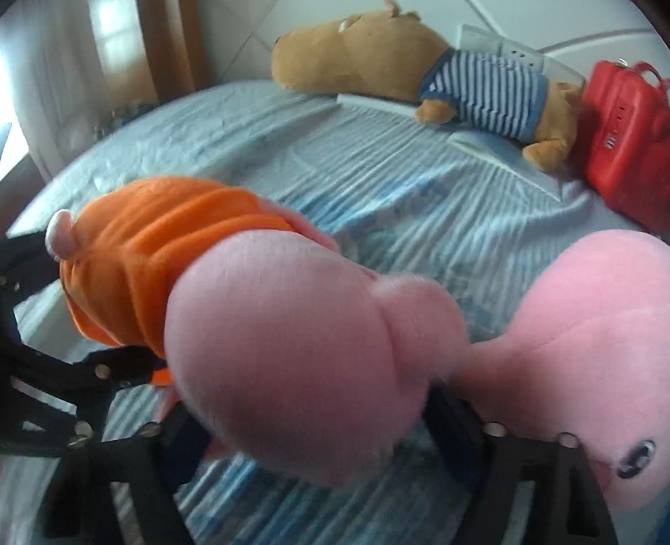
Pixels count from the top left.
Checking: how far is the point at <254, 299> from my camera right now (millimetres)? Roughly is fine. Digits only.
67
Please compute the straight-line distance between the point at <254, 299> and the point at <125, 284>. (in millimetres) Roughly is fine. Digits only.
53
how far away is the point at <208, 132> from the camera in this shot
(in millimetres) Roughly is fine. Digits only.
342
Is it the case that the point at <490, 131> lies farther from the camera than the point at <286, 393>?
yes
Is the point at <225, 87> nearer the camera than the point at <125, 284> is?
no
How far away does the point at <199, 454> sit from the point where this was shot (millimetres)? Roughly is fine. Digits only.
69
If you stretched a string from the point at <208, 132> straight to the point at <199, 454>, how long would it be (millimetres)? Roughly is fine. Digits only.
401
